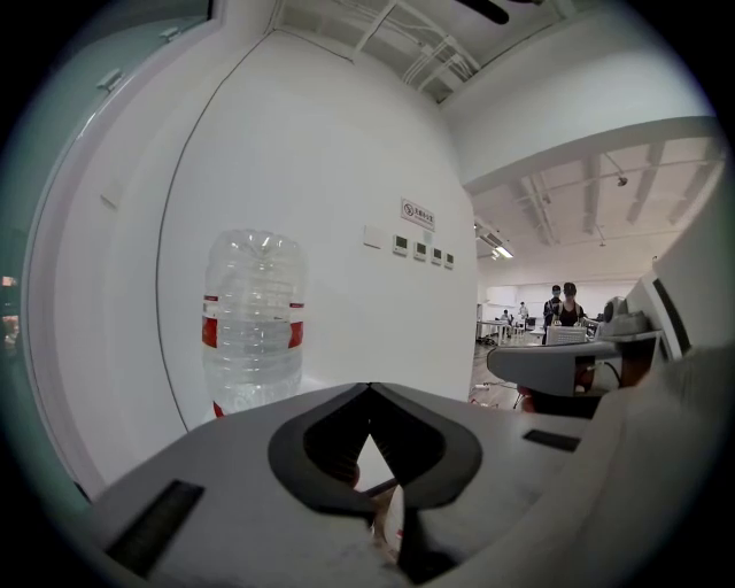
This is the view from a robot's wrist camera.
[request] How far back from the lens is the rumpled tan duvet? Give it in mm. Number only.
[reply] Not in view.
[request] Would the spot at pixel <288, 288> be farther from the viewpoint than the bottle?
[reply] Yes.
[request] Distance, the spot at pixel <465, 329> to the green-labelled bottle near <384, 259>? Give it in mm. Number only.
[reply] Green-labelled bottle not found.
